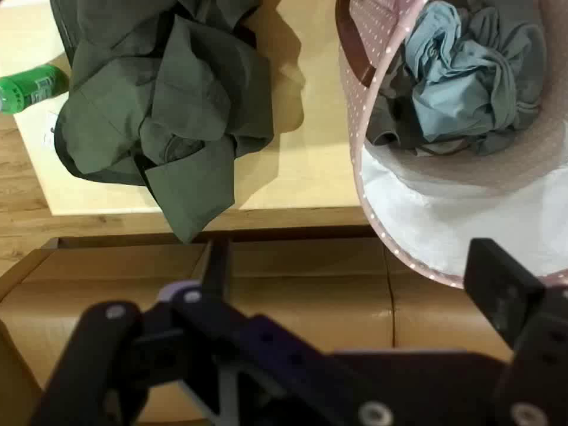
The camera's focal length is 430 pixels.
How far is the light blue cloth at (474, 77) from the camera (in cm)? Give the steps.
Actual size ≈ 19.8 cm
Endpoints: (413, 77), (543, 77)
Size in the image = 543 - 413 = 130 px
Depth = focal length * actual size / size in the image = 430 * 19.8 / 130 = 65.5 cm
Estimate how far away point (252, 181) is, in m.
0.959
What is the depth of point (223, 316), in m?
0.107
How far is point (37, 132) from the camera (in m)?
0.969
